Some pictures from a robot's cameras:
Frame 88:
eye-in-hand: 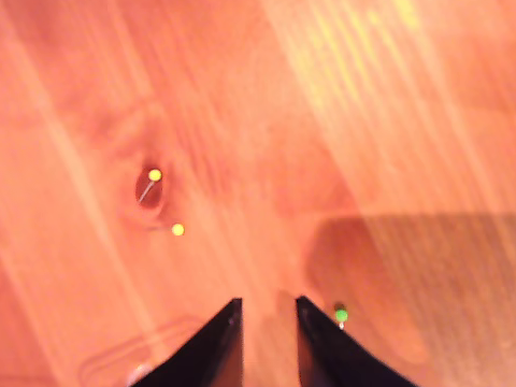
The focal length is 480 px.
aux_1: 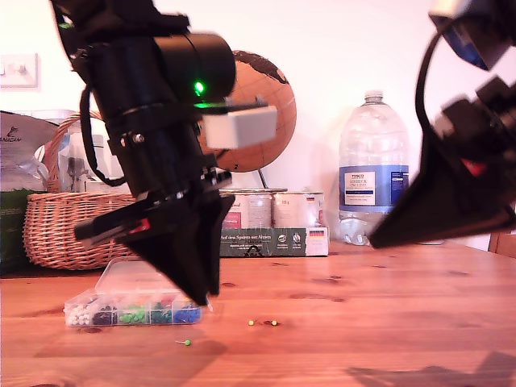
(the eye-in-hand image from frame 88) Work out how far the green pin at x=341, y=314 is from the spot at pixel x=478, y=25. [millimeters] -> 97
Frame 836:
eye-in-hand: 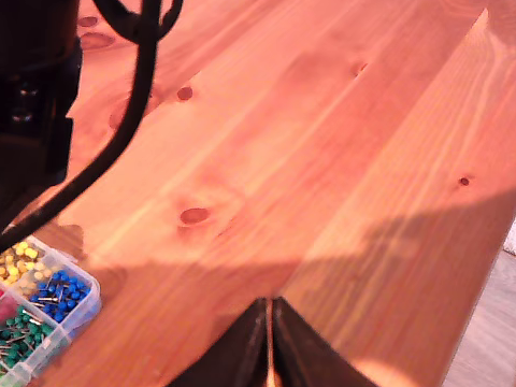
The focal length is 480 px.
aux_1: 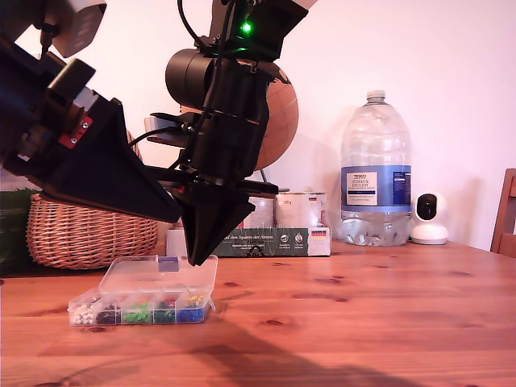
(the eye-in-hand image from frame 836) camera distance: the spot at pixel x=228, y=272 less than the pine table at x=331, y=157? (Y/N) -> Y
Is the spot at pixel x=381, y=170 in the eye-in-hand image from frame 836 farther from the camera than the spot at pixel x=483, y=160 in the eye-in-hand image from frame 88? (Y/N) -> Y
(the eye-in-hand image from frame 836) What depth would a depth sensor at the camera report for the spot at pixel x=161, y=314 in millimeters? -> 237
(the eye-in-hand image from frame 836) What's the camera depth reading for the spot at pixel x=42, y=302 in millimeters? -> 229
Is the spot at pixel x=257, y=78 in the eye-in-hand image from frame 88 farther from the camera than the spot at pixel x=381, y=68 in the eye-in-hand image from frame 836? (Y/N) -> N
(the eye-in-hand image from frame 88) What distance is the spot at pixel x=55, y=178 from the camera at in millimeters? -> 187
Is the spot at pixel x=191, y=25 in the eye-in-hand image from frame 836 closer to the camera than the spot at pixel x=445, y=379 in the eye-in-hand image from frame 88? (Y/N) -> N
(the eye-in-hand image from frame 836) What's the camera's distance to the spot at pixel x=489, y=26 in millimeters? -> 406
